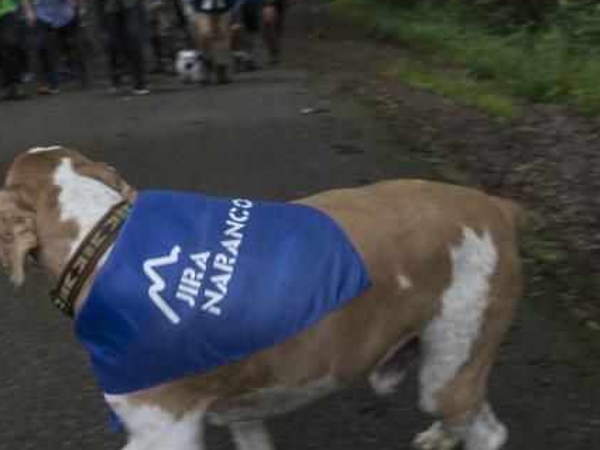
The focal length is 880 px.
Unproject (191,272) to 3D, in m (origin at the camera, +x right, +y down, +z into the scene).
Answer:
(-0.32, 0.14, 2.54)

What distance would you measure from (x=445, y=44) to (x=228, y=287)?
46.7 ft

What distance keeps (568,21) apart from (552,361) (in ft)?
41.3

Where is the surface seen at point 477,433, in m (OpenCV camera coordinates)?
(0.60, 0.72, 3.15)

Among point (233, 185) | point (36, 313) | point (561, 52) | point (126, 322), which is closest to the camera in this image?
point (126, 322)

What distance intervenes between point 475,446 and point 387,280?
756 millimetres

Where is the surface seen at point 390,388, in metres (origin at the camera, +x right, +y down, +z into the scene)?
(0.32, 0.60, 3.28)

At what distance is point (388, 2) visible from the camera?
83.1 ft

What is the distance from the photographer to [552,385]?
405 cm

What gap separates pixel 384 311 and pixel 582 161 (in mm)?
5157

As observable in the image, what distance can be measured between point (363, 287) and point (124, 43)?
9.49 m

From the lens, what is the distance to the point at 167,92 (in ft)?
38.0

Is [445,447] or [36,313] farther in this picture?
[36,313]

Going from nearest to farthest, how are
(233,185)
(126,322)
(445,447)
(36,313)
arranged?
(126,322) → (445,447) → (36,313) → (233,185)

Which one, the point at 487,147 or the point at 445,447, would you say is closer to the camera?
the point at 445,447

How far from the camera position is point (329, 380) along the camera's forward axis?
9.27ft

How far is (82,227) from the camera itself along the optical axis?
2610mm

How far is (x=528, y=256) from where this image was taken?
5484 mm

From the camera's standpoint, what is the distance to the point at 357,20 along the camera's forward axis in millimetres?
23262

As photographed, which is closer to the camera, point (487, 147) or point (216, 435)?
point (216, 435)

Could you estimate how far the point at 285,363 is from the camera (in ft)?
8.87

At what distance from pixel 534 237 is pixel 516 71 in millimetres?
6803

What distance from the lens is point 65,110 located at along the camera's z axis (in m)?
10.5
